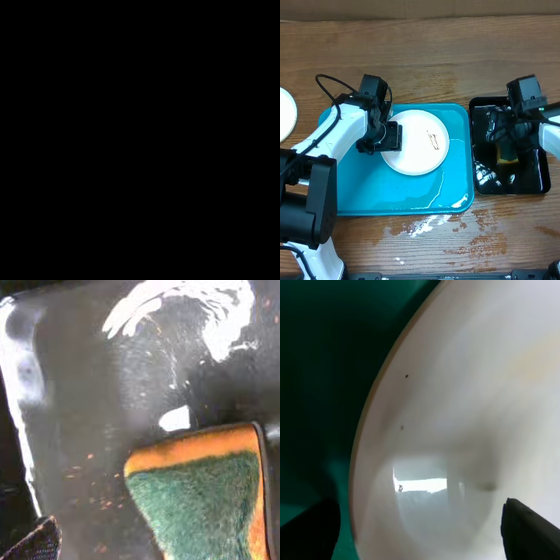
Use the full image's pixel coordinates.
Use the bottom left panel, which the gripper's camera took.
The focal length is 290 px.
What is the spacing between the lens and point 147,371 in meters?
0.13

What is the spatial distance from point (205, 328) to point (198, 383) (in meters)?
0.02

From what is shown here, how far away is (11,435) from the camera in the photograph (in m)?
0.15

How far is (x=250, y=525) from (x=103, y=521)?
0.07 m

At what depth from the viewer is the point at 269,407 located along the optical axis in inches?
4.60

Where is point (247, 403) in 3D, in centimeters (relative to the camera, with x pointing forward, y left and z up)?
(11.9, -4.6, 0.7)

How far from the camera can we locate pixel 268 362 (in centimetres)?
11.5

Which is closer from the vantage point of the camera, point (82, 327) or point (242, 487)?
point (242, 487)

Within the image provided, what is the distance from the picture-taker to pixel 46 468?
0.15 m

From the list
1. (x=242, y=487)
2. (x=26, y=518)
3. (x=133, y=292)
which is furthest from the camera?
(x=26, y=518)

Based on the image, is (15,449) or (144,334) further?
(15,449)

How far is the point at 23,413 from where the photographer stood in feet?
0.48

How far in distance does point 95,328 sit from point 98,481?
0.231 feet

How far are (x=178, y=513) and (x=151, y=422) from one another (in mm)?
42

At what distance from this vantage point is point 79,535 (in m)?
0.15

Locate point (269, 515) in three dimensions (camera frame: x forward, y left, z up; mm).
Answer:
(122, -57, -42)

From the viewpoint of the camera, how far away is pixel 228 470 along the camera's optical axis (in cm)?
10.5
